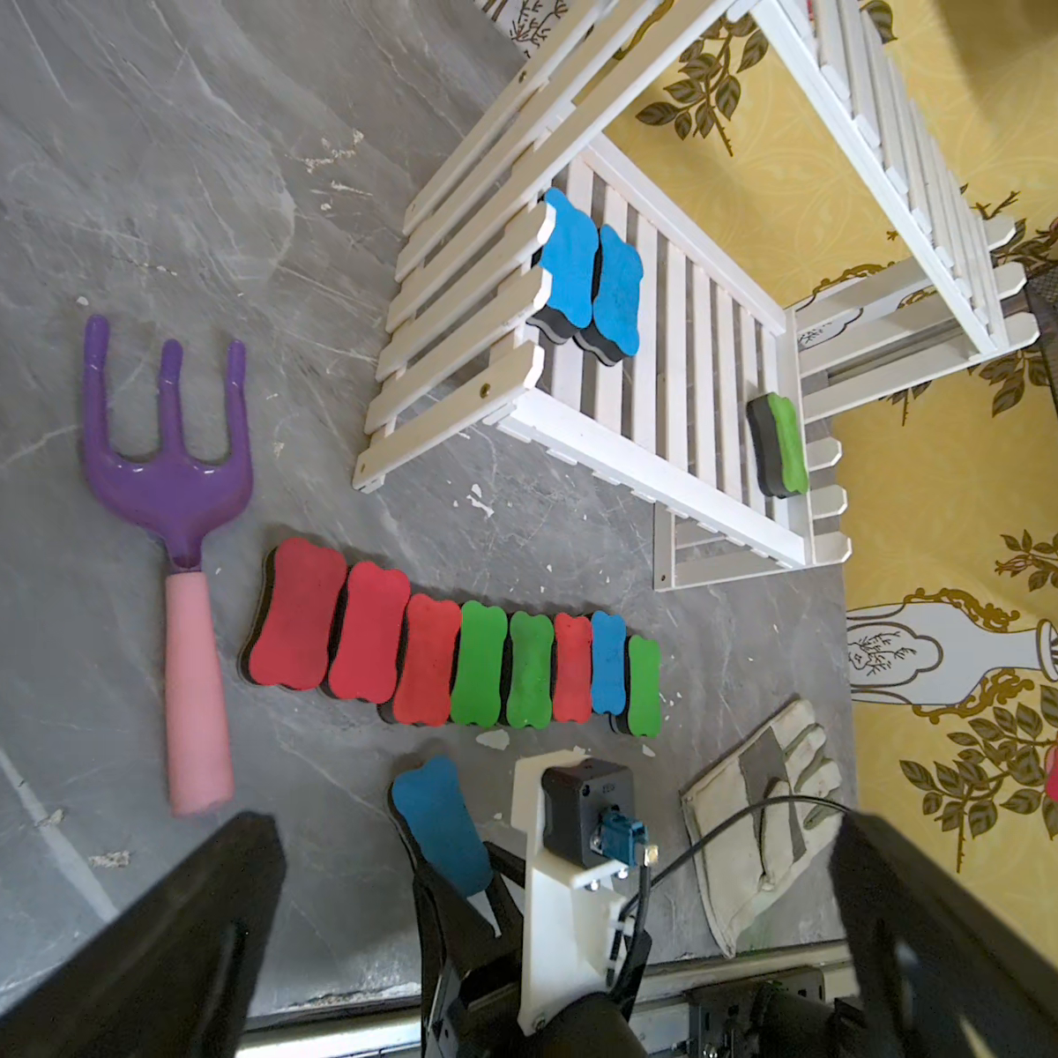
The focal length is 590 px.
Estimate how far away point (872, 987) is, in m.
0.083
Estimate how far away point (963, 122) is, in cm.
62.3
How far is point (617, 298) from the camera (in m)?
0.327
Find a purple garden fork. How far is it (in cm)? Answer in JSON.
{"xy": [182, 497], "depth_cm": 29.3}
